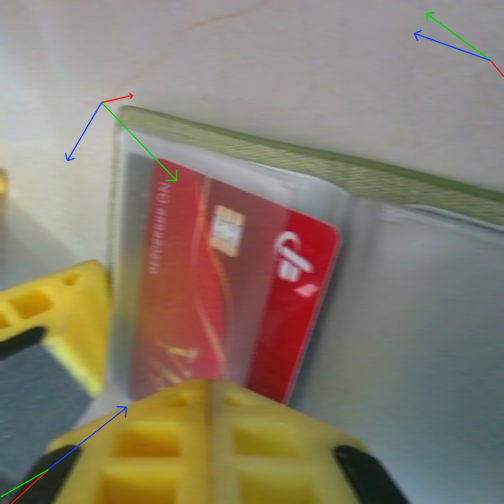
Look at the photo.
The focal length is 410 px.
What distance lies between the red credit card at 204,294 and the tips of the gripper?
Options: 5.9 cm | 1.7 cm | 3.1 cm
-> 3.1 cm
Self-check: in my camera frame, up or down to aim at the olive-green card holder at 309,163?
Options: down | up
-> up
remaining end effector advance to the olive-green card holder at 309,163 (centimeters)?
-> 2.4 cm
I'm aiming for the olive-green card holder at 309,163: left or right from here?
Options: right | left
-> right
